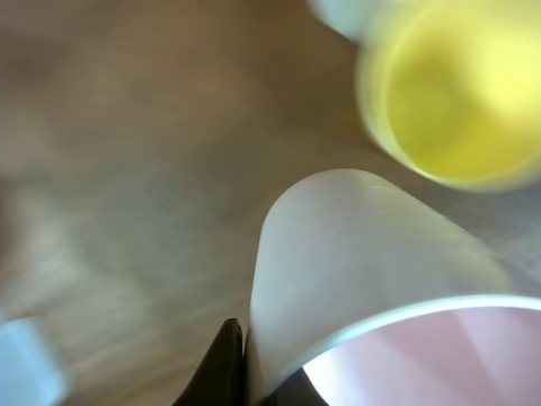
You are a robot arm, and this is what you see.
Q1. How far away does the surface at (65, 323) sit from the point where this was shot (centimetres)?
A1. Its depth is about 26.8 cm.

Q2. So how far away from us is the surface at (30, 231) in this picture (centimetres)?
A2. About 26.7 cm.

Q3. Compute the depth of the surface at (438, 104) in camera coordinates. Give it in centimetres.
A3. About 21.6 cm.

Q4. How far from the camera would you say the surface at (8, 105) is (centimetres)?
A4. Its depth is about 26.2 cm.

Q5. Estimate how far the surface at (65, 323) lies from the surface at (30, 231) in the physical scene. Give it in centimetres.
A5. Straight line: 7.4 cm.

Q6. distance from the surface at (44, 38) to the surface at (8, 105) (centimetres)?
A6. I'd say 5.6 cm.

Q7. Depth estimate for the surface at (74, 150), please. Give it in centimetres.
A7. About 25.6 cm.

